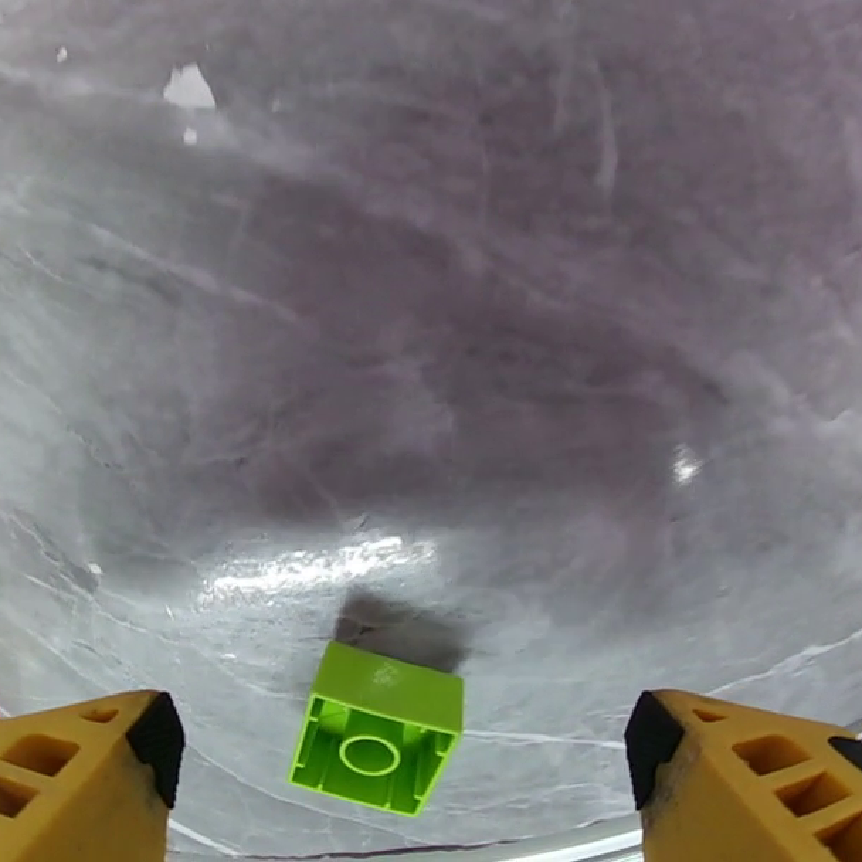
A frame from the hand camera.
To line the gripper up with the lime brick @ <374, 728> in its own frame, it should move 0.7 centimetres to the left and 2.1 centimetres down.
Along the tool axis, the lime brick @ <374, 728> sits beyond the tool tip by 1.5 centimetres.
